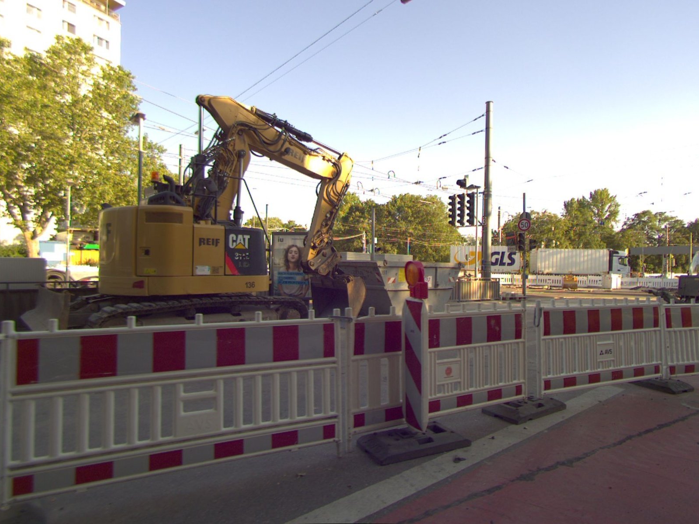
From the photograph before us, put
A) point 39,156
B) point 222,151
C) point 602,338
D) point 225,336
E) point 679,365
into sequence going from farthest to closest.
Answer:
point 39,156, point 602,338, point 222,151, point 225,336, point 679,365

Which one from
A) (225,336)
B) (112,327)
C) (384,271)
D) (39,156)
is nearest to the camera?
(112,327)

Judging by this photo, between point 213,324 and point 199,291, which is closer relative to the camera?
point 213,324

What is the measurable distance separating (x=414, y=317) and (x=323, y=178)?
7.03m

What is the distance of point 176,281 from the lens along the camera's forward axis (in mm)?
6798

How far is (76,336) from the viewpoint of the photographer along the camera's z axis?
7571mm

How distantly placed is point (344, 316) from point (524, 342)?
393cm

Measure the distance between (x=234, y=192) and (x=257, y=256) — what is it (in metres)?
1.52

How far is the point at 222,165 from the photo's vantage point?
26.0ft

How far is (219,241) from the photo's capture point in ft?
23.8

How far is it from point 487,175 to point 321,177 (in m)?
10.7

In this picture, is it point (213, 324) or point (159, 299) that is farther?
point (213, 324)

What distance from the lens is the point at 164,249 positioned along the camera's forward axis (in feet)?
22.0

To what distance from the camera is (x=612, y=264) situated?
1804 inches

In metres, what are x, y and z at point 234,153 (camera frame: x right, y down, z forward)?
(-2.22, -2.02, 8.36)

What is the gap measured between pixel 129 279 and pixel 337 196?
5.03 meters

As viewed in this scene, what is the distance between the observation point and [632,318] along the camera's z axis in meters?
5.24

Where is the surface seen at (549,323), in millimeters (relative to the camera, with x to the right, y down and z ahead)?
(2172, 646, 4645)

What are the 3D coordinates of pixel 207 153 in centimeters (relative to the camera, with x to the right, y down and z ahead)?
(-256, -188, 781)

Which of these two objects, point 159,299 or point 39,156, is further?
point 39,156

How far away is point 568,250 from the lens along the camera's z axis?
4612 cm

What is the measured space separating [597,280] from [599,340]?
3636 cm

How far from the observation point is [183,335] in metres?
7.76
